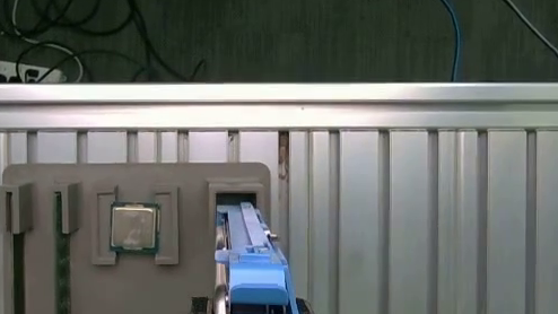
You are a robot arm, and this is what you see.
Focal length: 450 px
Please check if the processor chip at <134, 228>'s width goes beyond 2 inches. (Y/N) N
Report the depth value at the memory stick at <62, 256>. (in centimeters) It's about 33.2 centimeters away.
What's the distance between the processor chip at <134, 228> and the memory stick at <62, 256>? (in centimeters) Close to 5.8 centimeters.
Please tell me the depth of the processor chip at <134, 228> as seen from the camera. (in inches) That's 13.1 inches.
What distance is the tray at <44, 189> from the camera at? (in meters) 0.345 meters from the camera.
